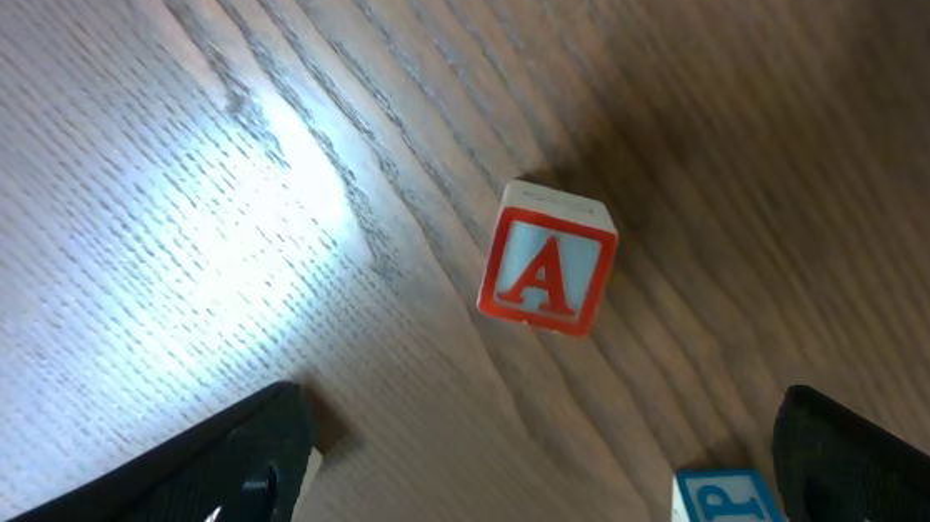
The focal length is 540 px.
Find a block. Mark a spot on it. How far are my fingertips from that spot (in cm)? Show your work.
Where the fingertips would meet: at (531, 414), depth ≈ 9.5 cm
Block: at (554, 235), depth ≈ 13.2 cm
Ahead = object depth − fingertip depth = 13.2 − 9.5 = 3.7 cm
Right of the fingertips ≈ 0.5 cm
Down from the fingertips ≈ -3.0 cm
Distance = √(ahead² + right² + down²) = √(3.7² + 0.5² + (-3.0)²) = 4.8 cm
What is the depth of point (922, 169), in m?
0.159
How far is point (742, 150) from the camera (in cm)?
15.7
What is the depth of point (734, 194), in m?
0.161
